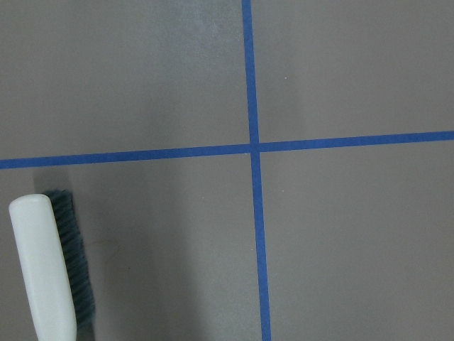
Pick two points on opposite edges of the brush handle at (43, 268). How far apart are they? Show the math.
Physical span ≈ 3.7 cm
Edges: (22, 274), (64, 264)
Span in the image = √((64 - 22)² + (274 - 264)²) = 43 px
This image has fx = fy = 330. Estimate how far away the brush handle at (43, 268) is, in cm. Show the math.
Distance from the camera = focal length × physical span / span in the image = 330 × 3.7 / 43 = 28.4 cm
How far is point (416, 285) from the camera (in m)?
0.357
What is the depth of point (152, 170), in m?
0.352
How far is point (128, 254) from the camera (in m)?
0.352
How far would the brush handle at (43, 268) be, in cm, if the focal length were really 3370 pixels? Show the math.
Distance from the camera = focal length × physical span / span in the image = 3370 × 3.7 / 43 = 290.0 cm
